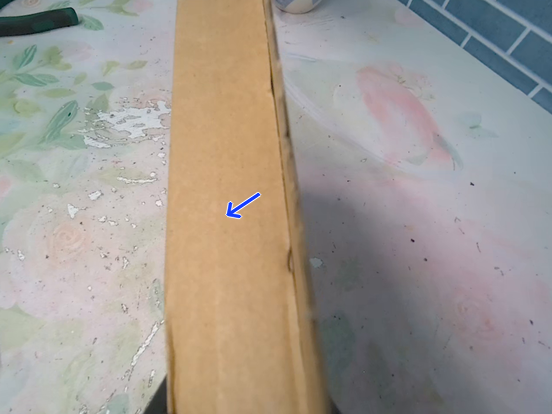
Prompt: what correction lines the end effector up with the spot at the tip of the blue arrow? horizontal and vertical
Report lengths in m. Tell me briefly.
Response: 0.001 m left and 0.049 m up.

